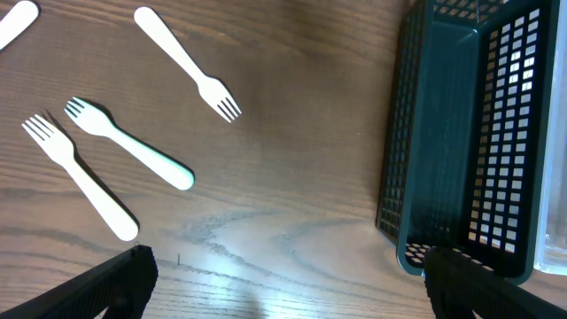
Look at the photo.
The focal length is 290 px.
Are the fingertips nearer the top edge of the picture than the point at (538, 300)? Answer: yes
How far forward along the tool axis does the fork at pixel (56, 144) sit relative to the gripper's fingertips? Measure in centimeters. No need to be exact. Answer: 21cm
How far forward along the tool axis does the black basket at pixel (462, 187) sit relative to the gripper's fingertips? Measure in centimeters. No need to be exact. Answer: 22cm
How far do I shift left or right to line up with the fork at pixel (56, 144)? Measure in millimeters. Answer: left 245mm
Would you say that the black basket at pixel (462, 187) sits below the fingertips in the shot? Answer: no
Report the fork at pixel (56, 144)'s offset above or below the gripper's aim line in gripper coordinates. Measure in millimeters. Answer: down 47mm
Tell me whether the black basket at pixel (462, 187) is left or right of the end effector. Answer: right
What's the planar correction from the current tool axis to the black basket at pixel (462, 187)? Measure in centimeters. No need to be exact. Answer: right 21cm; down 11cm
